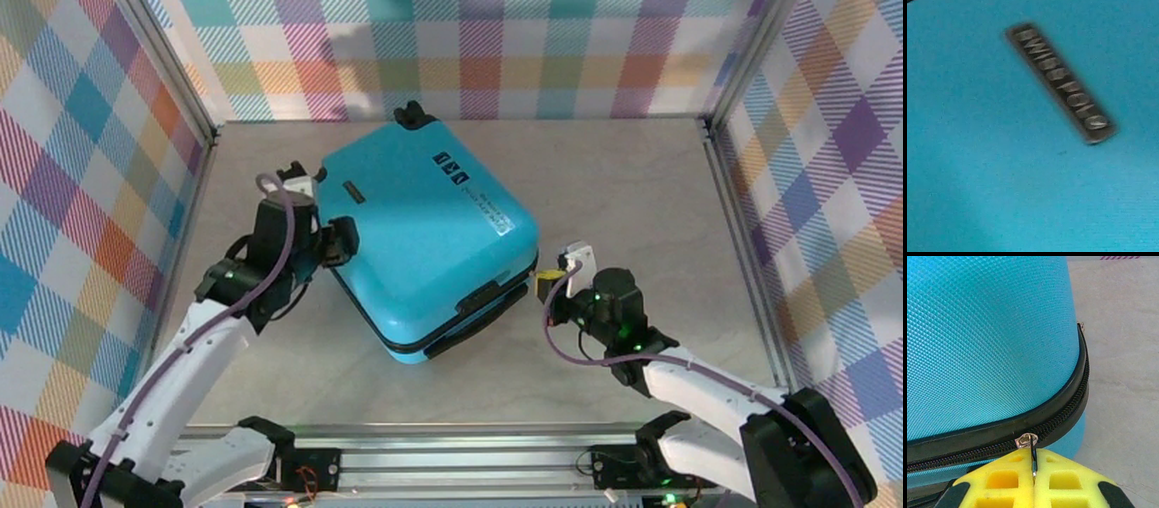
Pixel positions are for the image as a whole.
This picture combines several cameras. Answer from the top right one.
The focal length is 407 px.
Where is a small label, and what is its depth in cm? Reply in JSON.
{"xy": [1059, 82], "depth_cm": 15.1}
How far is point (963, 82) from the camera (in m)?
0.144
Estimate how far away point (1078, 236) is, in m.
0.129
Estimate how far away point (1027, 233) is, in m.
0.127
